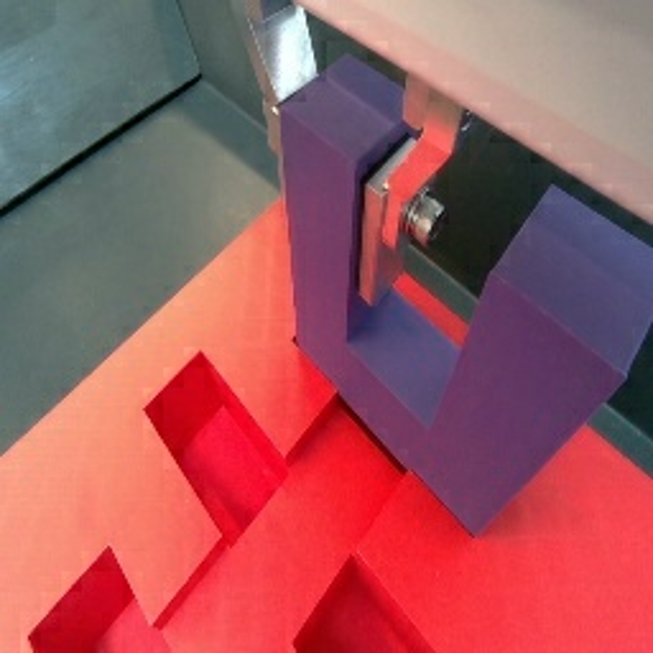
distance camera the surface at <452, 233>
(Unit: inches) Around 10.5 inches.
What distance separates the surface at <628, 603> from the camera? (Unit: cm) Roughly 14.2 centimeters.
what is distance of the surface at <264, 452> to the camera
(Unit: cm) It's about 20.8 centimeters away.
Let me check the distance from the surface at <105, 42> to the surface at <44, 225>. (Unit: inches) Roughly 5.7 inches in a straight line.
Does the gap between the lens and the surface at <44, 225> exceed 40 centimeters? no
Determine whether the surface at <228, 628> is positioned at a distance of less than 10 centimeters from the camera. no
